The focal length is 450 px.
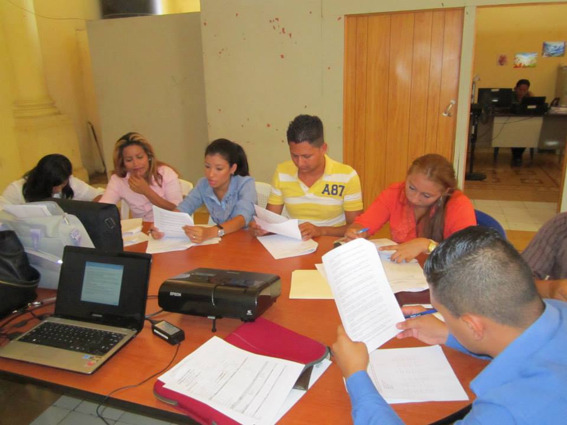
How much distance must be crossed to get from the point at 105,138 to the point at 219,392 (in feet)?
16.5

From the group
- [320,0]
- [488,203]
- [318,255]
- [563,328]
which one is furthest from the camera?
[488,203]

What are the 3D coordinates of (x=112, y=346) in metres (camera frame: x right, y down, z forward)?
(-0.48, 0.38, 1.25)

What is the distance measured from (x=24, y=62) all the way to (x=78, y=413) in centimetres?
471

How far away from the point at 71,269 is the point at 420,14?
3.51 m

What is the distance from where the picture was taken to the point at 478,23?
7.77 meters

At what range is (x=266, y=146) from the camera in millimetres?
4461

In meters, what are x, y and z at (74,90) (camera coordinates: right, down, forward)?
(-3.05, -1.78, 6.53)

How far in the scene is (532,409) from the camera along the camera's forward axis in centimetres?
75

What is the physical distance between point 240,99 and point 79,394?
3.62 metres

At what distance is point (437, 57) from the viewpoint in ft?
12.6

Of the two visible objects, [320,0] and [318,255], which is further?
[320,0]

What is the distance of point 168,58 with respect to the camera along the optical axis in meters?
4.98

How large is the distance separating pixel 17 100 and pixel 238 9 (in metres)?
3.13

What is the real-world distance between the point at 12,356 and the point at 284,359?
2.50 ft

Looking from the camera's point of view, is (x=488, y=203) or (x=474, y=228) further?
(x=488, y=203)

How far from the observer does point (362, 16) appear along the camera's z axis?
12.9 feet

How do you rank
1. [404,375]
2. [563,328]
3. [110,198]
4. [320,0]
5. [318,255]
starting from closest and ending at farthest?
[563,328], [404,375], [318,255], [110,198], [320,0]

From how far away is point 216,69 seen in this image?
4.38 metres

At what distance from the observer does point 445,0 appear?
12.0 ft

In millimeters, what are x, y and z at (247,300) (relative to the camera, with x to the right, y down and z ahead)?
(-108, 260, 1328)

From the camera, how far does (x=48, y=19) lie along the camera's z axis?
6.00 m

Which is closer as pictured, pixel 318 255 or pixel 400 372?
pixel 400 372
